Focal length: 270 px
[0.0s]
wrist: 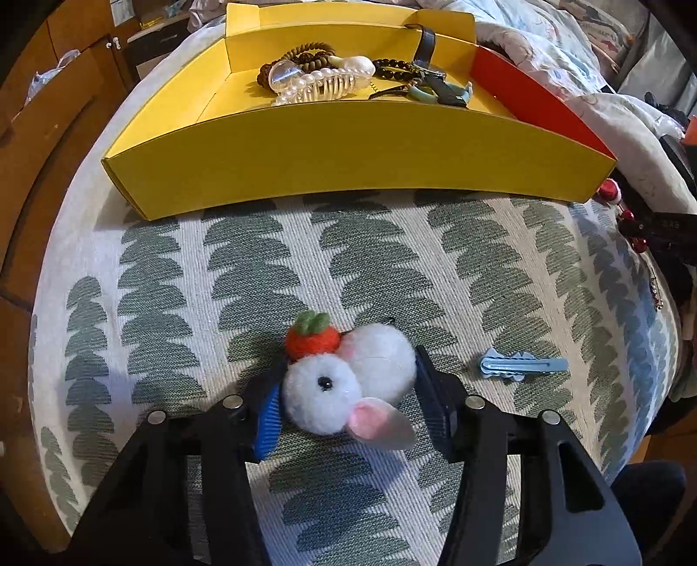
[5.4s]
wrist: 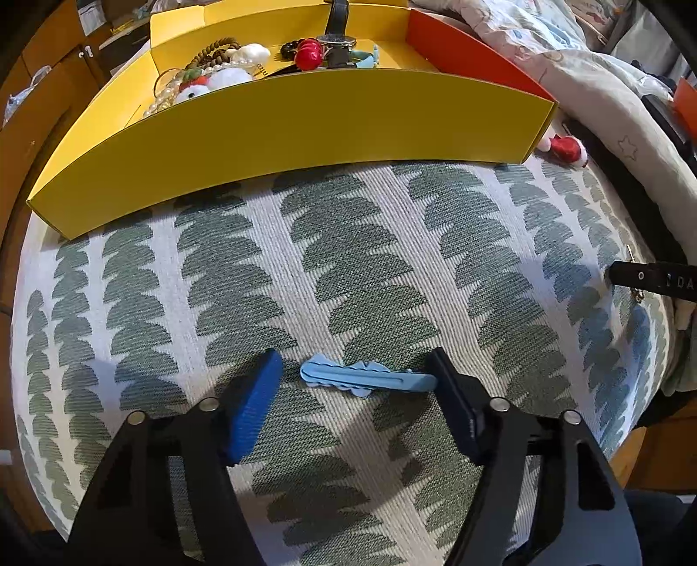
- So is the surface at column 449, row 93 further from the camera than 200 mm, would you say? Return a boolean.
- False
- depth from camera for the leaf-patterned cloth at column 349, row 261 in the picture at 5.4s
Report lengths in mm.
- I'd say 128 mm.
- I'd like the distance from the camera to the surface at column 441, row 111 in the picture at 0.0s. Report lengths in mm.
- Roughly 97 mm from the viewpoint.
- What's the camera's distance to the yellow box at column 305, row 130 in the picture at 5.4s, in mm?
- Roughly 106 mm.
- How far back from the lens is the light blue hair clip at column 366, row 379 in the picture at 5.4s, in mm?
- 106 mm or so.
